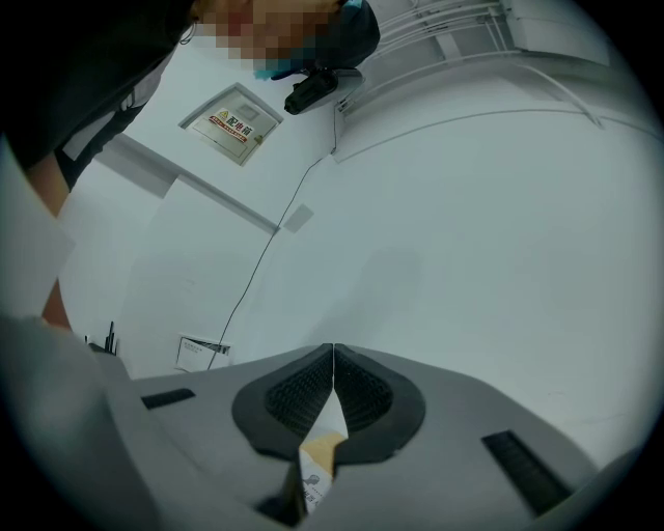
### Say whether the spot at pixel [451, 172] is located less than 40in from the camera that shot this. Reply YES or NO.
YES

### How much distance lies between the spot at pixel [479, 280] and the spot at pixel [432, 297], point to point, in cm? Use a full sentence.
Measured point to point, the spot at pixel [479, 280] and the spot at pixel [432, 297] are 13.3cm apart.

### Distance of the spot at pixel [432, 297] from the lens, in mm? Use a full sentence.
From where the picture was taken, the spot at pixel [432, 297] is about 381mm away.

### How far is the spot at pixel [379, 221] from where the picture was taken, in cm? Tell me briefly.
The spot at pixel [379, 221] sits 60.9cm from the camera.

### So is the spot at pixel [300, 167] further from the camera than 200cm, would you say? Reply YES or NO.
NO

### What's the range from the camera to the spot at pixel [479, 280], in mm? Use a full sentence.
The camera is separated from the spot at pixel [479, 280] by 312mm.

